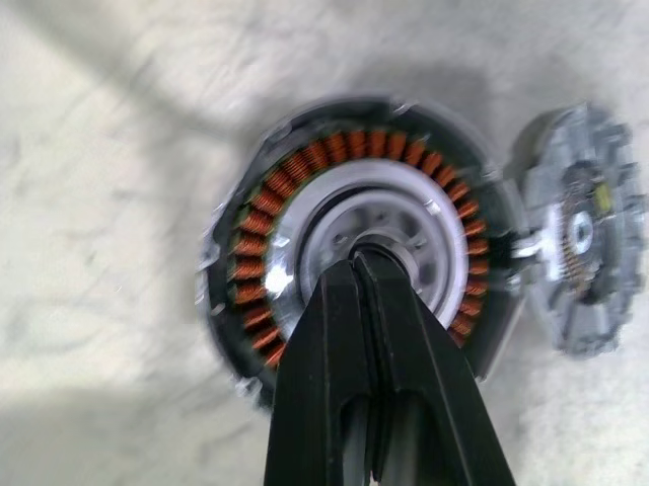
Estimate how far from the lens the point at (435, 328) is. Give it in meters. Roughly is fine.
0.07
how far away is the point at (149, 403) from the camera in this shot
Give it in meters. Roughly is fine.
0.11
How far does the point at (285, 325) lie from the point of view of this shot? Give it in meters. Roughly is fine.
0.11
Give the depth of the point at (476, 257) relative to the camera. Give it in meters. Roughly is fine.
0.12
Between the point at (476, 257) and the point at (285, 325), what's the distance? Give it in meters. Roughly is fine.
0.06
